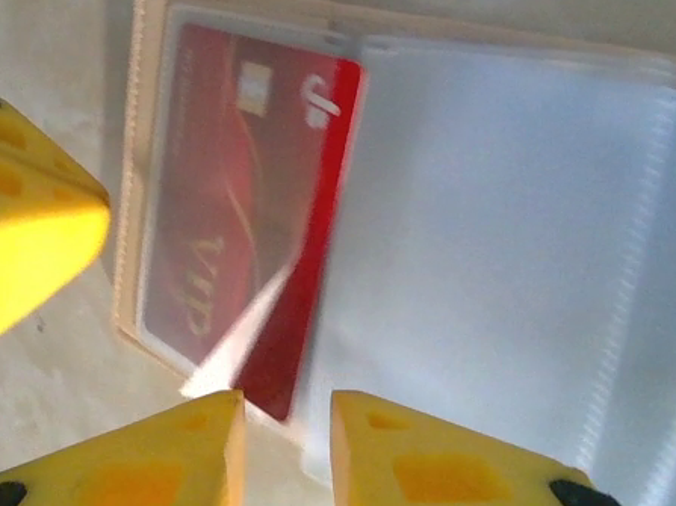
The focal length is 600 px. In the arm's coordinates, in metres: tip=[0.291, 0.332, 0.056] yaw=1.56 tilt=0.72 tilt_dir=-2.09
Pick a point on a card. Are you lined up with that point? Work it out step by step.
Card: at (232, 204)
Spot straight below the gripper: (393, 349)
Error right in the picture ≈ -0.042 m
Error up in the picture ≈ 0.027 m
Picture right, in the arm's axes = (cos(yaw), sin(yaw)) = (cos(1.56), sin(1.56)) = (0.011, 1.000)
Picture up, in the arm's axes = (-sin(yaw), cos(yaw)) = (-1.000, 0.011)
Move = error right × picture right + error up × picture up = -0.042 × (0.011, 1.000) + 0.027 × (-1.000, 0.011) = (-0.027, -0.042) m
New position = tip + move = (0.291, 0.332) + (-0.027, -0.042) = (0.264, 0.290) m
Length of the move = √((-0.027)² + (-0.042)²) = 0.050 m
Lined up (within 0.02 m)? 0.050 ≥ 0.02, so no
